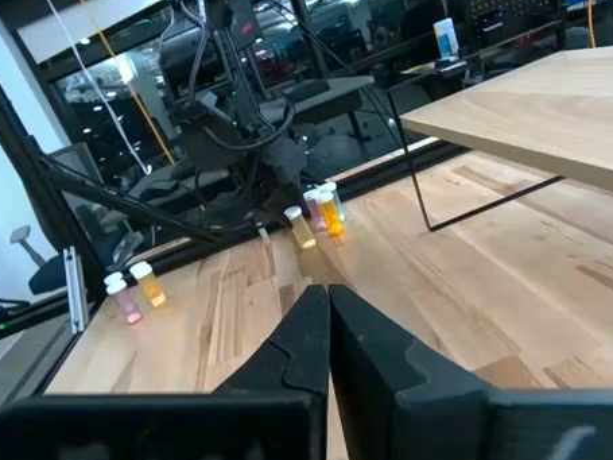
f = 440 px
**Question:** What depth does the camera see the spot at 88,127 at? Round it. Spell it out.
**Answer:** three hundred fifty-three centimetres

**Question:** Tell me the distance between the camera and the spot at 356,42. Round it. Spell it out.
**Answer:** three hundred sixty-three centimetres

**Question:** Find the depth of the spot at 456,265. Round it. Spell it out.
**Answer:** forty-six centimetres

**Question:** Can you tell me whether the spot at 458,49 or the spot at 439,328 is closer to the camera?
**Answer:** the spot at 439,328

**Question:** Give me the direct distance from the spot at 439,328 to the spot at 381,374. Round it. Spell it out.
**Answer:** thirty-four centimetres

